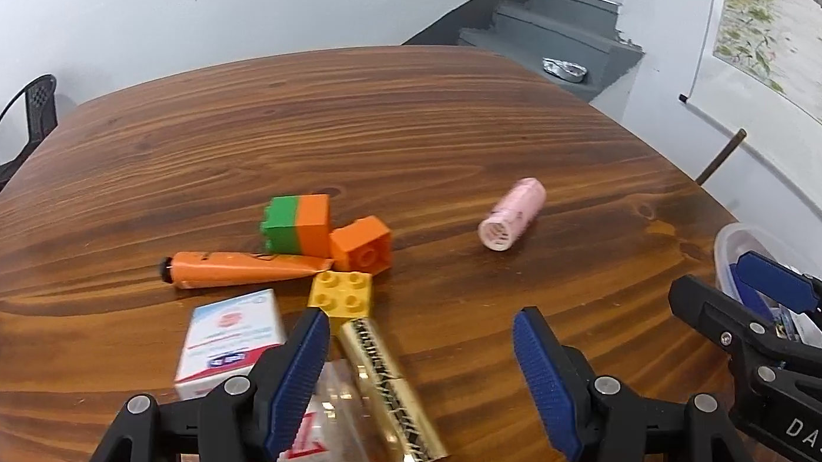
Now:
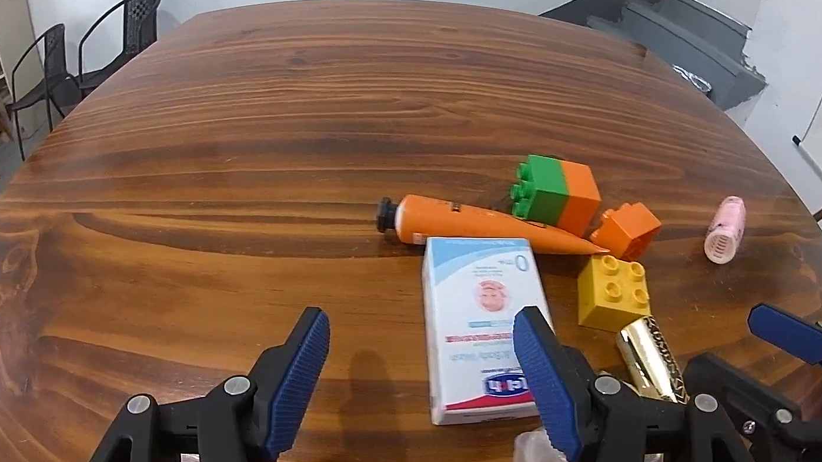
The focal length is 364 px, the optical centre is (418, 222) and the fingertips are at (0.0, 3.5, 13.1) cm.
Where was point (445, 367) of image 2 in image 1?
[184, 367]
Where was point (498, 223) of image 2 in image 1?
[234, 262]
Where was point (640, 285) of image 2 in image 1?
[359, 291]
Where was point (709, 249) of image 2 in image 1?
[489, 238]
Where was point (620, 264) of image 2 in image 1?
[337, 276]
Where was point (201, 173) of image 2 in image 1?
[71, 257]
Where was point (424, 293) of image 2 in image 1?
[190, 323]
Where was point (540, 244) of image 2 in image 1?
[264, 274]
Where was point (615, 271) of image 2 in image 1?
[333, 283]
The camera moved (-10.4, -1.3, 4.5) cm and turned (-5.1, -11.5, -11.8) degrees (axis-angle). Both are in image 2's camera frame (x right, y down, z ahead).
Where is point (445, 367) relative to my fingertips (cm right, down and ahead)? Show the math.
In image 1: (184, 367)
Lens distortion: too large to triangulate
Estimated depth ≈ 11.3 cm
Right of the camera ≈ 0.9 cm
Down from the camera ≈ 4.8 cm
Offset = (right, down, depth) - fingertips = (0.9, 4.8, 11.3) - (0.0, 3.5, 13.1) = (0.9, 1.3, -1.8) cm
Between the fingers? yes
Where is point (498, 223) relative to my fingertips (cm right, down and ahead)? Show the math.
In image 1: (234, 262)
Lens distortion: too large to triangulate
Estimated depth ≈ 16.5 cm
Right of the camera = (x - centre x) * depth / focal length = (498 - 418) * 16.5 / 364 = 3.6 cm
Down from the camera = (y - centre y) * depth / focal length = (223 - 222) * 16.5 / 364 = 0.0 cm
Offset = (right, down, depth) - fingertips = (3.6, 0.0, 16.5) - (0.0, 3.5, 13.1) = (3.6, -3.5, 3.4) cm
Between the fingers? no
